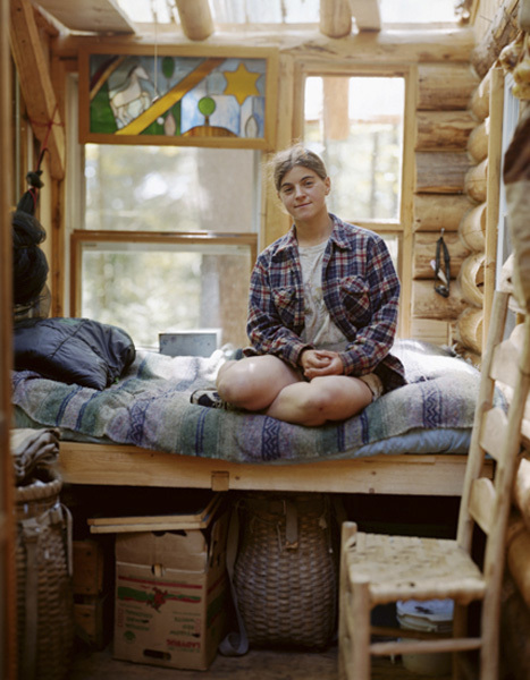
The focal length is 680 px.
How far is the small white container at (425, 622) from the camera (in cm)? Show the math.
Edge pixels: (424, 601), (424, 675)
Physical span ~ 25.7 cm
Span in pixels = 675 - 601 = 74 px
Distance = focal length * physical span / span in pixels = 680 * 25.7 / 74 = 236.2 cm
